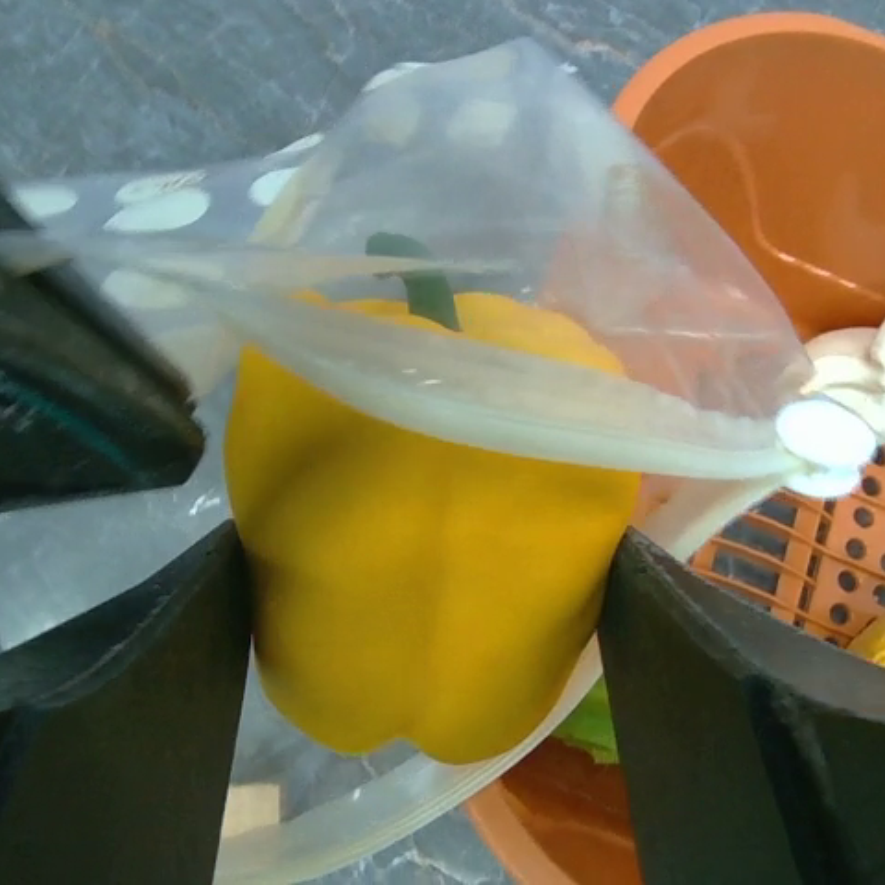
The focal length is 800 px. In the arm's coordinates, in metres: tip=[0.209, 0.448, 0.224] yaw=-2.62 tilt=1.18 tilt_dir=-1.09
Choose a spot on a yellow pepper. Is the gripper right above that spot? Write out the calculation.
Yellow pepper: pixel (430, 544)
Going straight down, the gripper lands at: (426, 534)
Offset right in the image ≈ -0.003 m
Offset up in the image ≈ -0.009 m
Image right, in the arm's axes = (cos(yaw), sin(yaw)) = (cos(-2.62), sin(-2.62)) = (-0.867, -0.498)
Image up, in the arm's axes = (-sin(yaw), cos(yaw)) = (0.498, -0.867)
Move = offset right * image right + offset up * image up = -0.003 * (-0.867, -0.498) + (-0.009) * (0.498, -0.867) = (-0.002, 0.009) m
Goal = tip + move = (0.209, 0.448) + (-0.002, 0.009) = (0.207, 0.457) m
Distance to move = sqrt((-0.002)^2 + 0.009^2) = 0.009 m
Lined up (within 0.02 m)? 0.009 < 0.02, so yes
